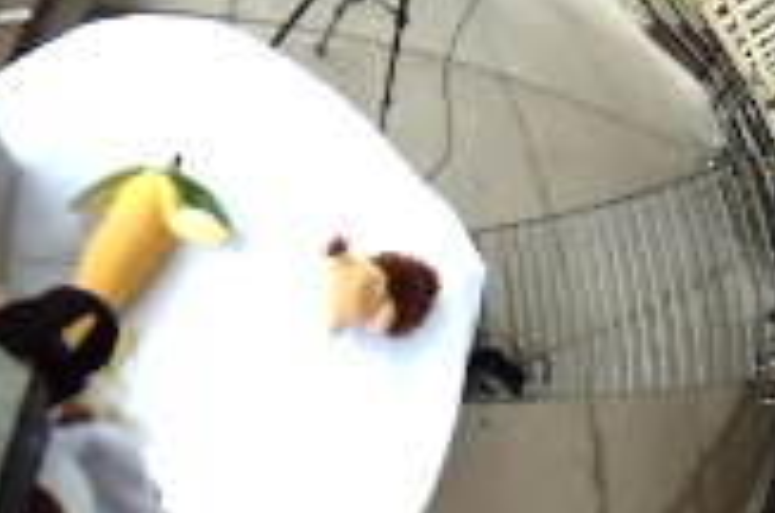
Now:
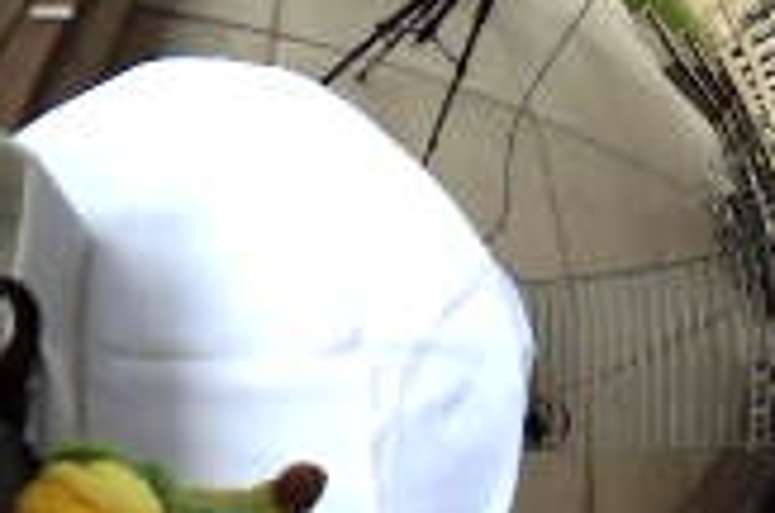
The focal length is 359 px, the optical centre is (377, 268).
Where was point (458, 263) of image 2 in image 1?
[374, 174]
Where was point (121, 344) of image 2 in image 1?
[39, 258]
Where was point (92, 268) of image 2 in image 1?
[18, 192]
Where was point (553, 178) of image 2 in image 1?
[532, 136]
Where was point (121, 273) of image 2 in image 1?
[46, 198]
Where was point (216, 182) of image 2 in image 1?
[127, 115]
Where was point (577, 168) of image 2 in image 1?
[557, 126]
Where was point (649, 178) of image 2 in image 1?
[635, 134]
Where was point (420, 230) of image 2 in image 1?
[329, 144]
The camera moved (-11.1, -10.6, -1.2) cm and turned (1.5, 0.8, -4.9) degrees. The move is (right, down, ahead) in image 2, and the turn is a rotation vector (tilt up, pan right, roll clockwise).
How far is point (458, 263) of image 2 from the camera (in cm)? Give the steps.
Match in image 1: (374, 174)
Lens distortion: small
With the camera's turn undone = (374, 174) rotated by (-1.5, -0.8, 4.9) degrees = (377, 184)
Parallax in x = 377 - 458 = -81 px
Pixels from centre = 377 - 377 = 0 px
Depth = (focal length * move right - pixels from centre * move ahead) / parallax = (359 * (-11.1) - 0 * (-1.2)) / (-81) = (-3984.9 - 0) / (-81) = -3984.9 / (-81) = 49.2 cm
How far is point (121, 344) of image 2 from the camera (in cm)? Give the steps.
Match in image 1: (39, 258)
Lens distortion: too large to triangulate
Estimated depth ~ 29.1 cm
